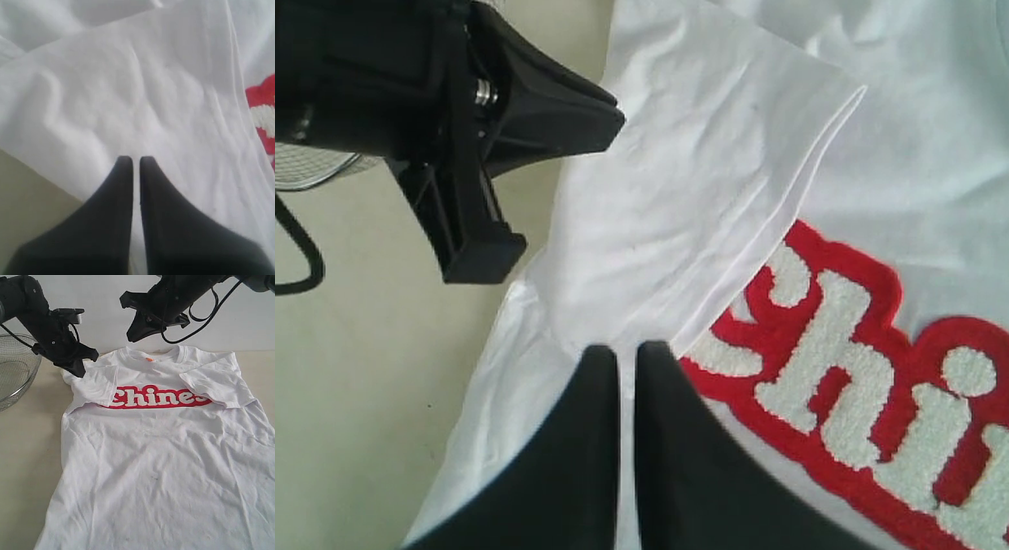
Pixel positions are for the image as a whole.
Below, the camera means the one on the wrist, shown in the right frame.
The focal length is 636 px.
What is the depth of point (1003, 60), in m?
0.25
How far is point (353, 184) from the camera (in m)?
0.44
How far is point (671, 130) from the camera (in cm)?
30.1
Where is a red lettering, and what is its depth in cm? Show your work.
Position in the image: (857, 376)
Opposite edges: (831, 494), (967, 316)
Apparent size = sqrt((967 - 831)^2 + (494 - 316)^2) = 224 px
True size ≈ 8.5 cm
Distance = focal length * true size / apparent size = 636 * 8.5 / 224 = 24.1 cm
